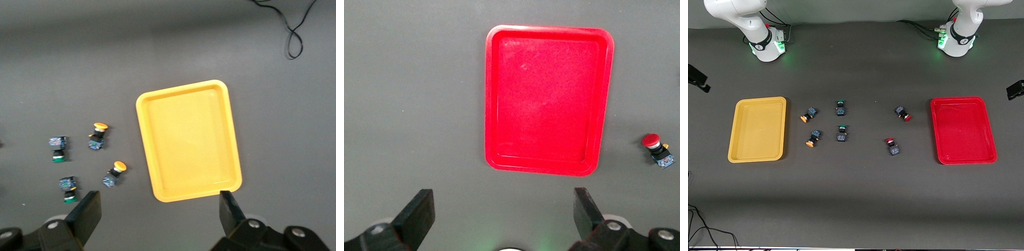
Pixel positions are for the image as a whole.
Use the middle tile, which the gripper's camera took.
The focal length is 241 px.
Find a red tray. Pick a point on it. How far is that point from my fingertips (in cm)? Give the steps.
Where the fingertips would meet: pixel (504, 203), depth ≈ 16.4 cm
Red tray: pixel (547, 98), depth ≈ 55.5 cm
Ahead = object depth - fingertip depth = 55.5 - 16.4 = 39.1 cm
Right of the fingertips ≈ 7.5 cm
Down from the fingertips ≈ -9.6 cm
Distance = sqrt(ahead^2 + right^2 + down^2) = sqrt(39.1^2 + 7.5^2 + (-9.6)^2) = 41.0 cm
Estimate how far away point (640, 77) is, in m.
0.525
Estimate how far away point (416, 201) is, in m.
0.132
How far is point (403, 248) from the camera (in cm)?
8.6
